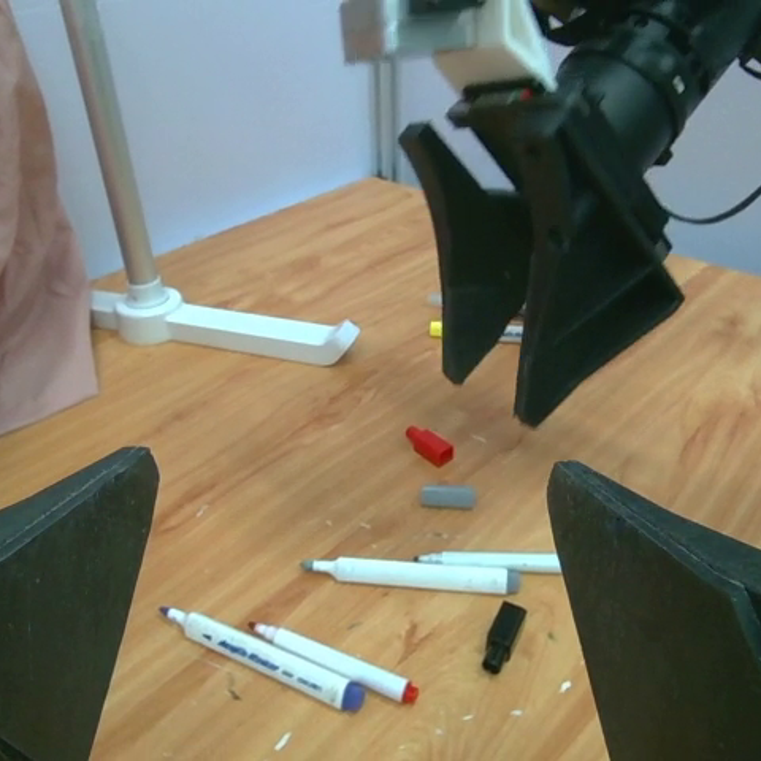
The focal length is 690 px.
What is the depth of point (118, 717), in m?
0.298
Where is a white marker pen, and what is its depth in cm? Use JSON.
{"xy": [349, 569], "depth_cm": 35.3}
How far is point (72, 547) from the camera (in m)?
0.107
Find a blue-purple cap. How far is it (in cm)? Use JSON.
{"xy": [354, 693], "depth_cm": 29.4}
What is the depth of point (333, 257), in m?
0.699
